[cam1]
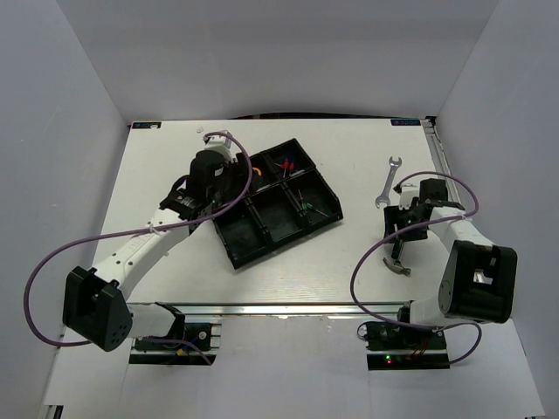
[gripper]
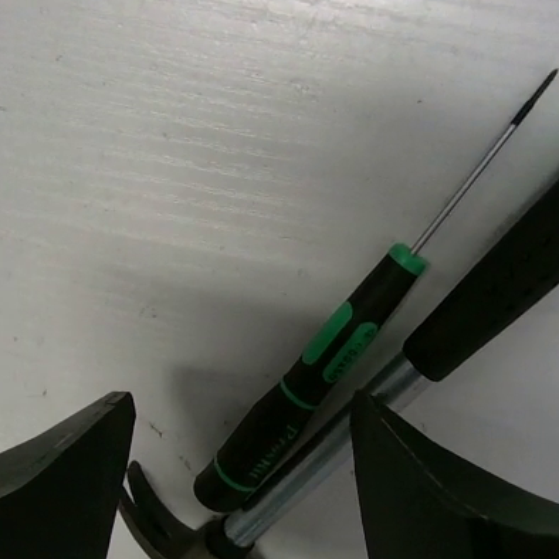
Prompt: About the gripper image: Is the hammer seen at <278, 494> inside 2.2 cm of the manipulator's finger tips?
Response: No.

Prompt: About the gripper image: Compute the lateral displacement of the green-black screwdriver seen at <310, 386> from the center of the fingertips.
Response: Right by 1.9 cm.

